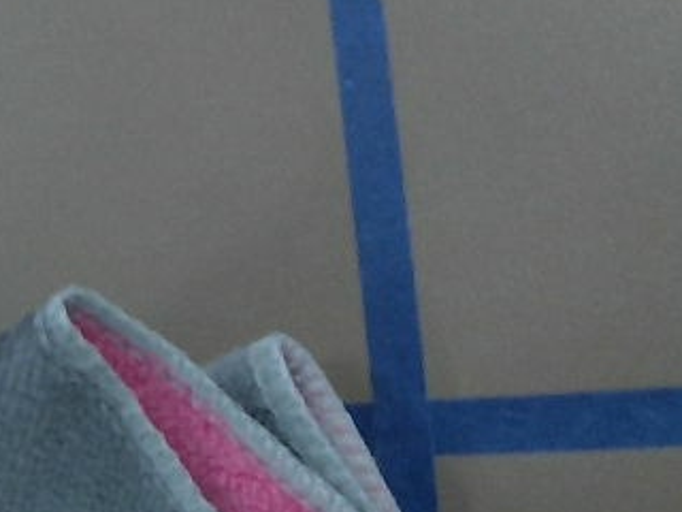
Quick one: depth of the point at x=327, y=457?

16.8 cm

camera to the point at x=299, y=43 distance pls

19.1 cm

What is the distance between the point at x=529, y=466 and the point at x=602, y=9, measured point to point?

8.1 cm

